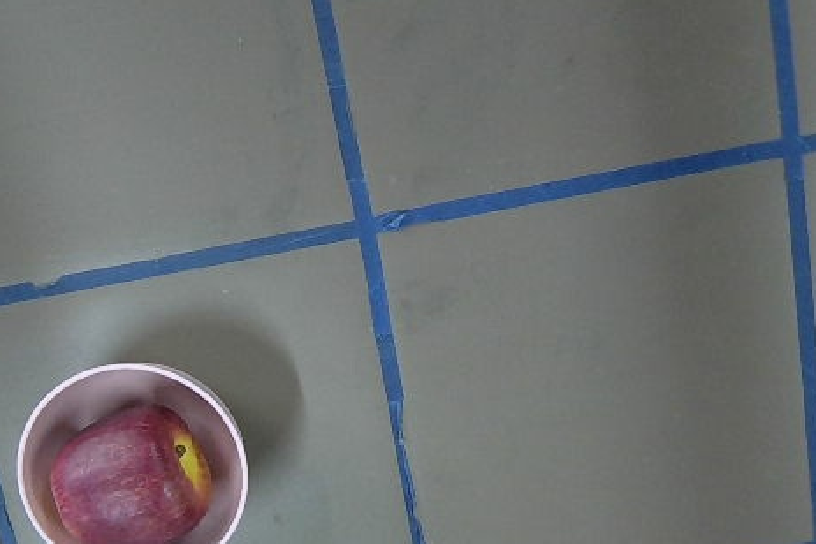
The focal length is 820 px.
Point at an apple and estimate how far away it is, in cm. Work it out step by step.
Position in the image: (123, 477)
Edge pixels: (60, 520), (201, 450)
Size in the image = sqrt((201 - 60)^2 + (520 - 450)^2) = 157 px
Actual size ≈ 8.1 cm
Distance from the camera = focal length * actual size / size in the image = 820 * 8.1 / 157 = 42.3 cm
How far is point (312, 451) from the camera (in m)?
0.478
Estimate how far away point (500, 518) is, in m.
0.484
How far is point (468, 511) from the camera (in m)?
0.483
